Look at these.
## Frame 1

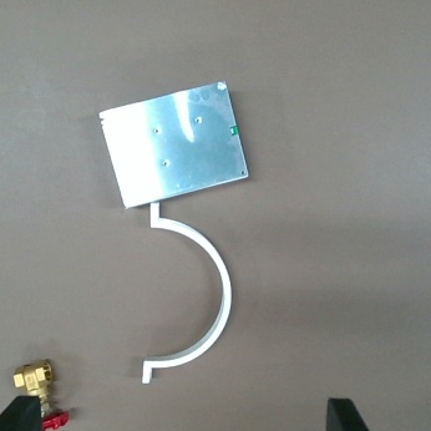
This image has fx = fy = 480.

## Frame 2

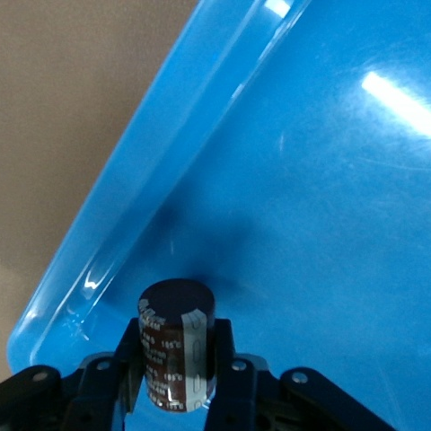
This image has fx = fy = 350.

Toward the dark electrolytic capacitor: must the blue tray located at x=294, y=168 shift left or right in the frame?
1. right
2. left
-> 2
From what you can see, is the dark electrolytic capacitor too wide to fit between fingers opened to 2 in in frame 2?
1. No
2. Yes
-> 1
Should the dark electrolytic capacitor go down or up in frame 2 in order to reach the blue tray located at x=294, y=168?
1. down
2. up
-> 2
